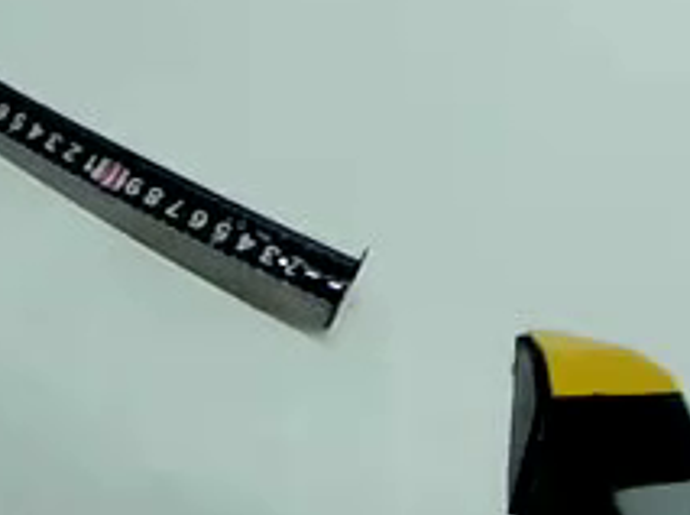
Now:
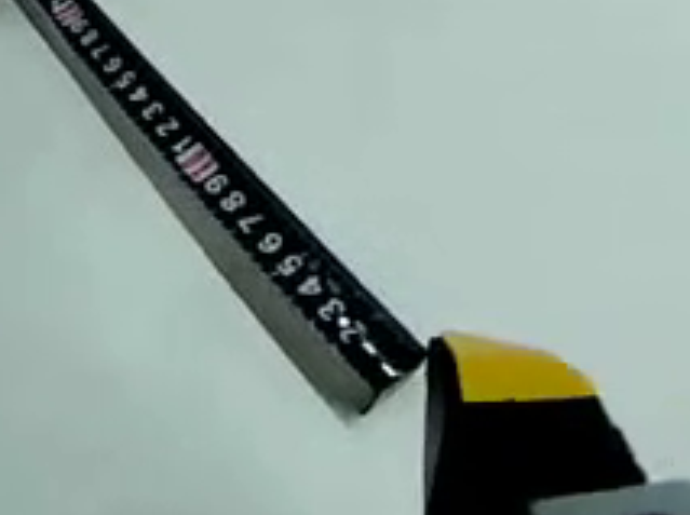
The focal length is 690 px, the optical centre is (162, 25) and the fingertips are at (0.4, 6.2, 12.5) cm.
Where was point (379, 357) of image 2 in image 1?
[324, 278]
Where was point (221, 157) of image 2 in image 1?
[129, 162]
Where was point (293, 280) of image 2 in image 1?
[229, 242]
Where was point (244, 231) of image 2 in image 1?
[172, 217]
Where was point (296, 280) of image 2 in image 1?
[231, 241]
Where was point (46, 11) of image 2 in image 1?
out of view
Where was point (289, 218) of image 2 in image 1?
[207, 195]
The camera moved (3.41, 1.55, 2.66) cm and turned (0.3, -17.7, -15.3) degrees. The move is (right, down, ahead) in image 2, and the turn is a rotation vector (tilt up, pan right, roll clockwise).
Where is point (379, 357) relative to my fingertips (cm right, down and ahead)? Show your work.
In image 1: (324, 278)
Lens distortion: too large to triangulate
Estimated depth ≈ 17.5 cm
Right of the camera ≈ 6.3 cm
Down from the camera ≈ 9.6 cm
From the fingertips = (right, down, depth) - fingertips = (6.3, 9.6, 17.5) - (0.4, 6.2, 12.5) = (5.9, 3.4, 5.0) cm
Would closing now pinch that exact spot? no
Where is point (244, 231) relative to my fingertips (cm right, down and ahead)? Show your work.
In image 1: (172, 217)
Lens distortion: small
Without the rotation = (172, 217) rotated by (-0.3, 17.7, 15.3) degrees = (335, 254)
Parallax in x = 335 - 244 = 91 px
Pixels from centre = 335 - 162 = 173 px
Depth = (focal length · move right - pixels from centre · move ahead) / parallax = (690 · 3.41 - 173 · 2.66) / 91 = (2352.9 - 460.18) / 91 = 1892.72 / 91 = 20.8 cm
Right of the camera ≈ 2.6 cm
Down from the camera ≈ 6.4 cm
From the fingertips = (right, down, depth) - fingertips = (2.6, 6.4, 20.8) - (0.4, 6.2, 12.5) = (2.2, 0.2, 8.3) cm
Would closing now pinch that exact spot? no
